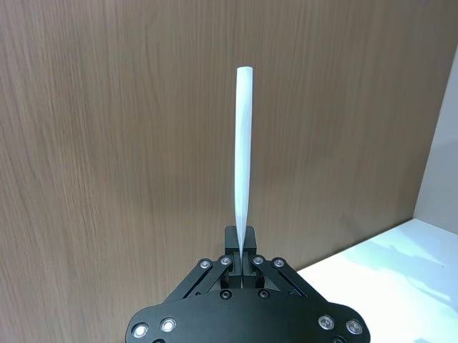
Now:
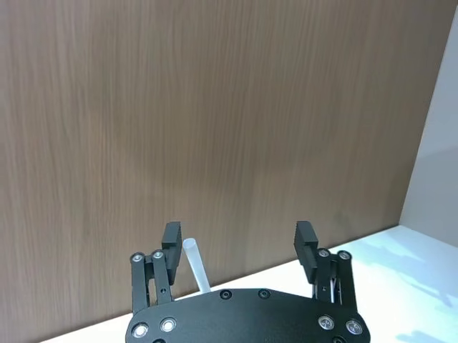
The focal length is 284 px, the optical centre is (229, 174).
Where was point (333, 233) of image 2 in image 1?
[338, 235]
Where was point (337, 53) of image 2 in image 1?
[339, 47]
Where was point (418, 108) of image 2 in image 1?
[432, 96]
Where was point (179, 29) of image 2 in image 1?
[154, 45]
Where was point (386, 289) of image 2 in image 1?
[398, 297]
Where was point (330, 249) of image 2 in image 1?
[338, 252]
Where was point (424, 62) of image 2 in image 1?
[439, 44]
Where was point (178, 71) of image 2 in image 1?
[157, 91]
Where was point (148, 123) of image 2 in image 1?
[128, 153]
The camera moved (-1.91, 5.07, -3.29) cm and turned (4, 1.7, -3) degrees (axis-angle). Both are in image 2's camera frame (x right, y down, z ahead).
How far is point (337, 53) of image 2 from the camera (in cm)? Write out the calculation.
Same point in image 1: (339, 47)
Lens distortion: small
With the camera's turn undone = (339, 47) rotated by (-4, -1.7, 3) degrees = (332, 77)
Disparity in y = 77 - 53 = 24 px
Pixels from centre = 77 - 174 = -97 px
Depth = (focal length * move down - pixels from centre * move ahead) / disparity = (284 * 5.07 - (-97) * (-3.29)) / 24 = (1439.88 - 319.13) / 24 = 1120.75 / 24 = 46.7 cm
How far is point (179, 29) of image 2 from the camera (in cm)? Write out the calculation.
Same point in image 1: (154, 45)
Lens distortion: small
With the camera's turn undone = (154, 45) rotated by (-4, -1.7, 3) degrees = (153, 63)
Disparity in y = 63 - 29 = 34 px
Pixels from centre = 63 - 174 = -111 px
Depth = (focal length * move down - pixels from centre * move ahead) / disparity = (284 * 5.07 - (-111) * (-3.29)) / 34 = (1439.88 - 365.19) / 34 = 1074.69 / 34 = 31.6 cm
